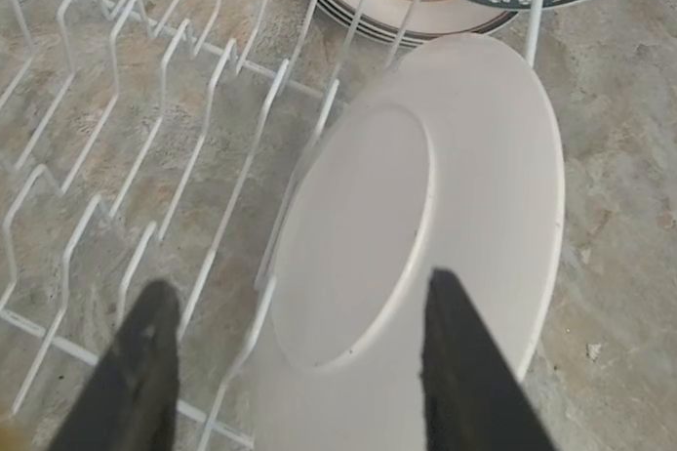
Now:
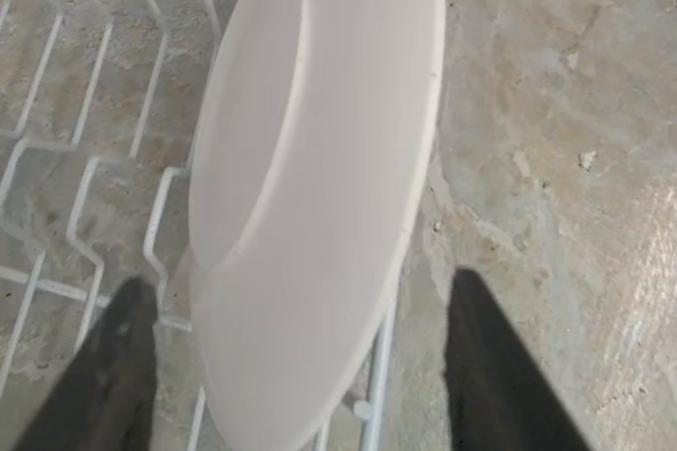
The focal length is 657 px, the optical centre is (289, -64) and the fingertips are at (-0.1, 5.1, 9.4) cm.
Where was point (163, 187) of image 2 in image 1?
[264, 302]
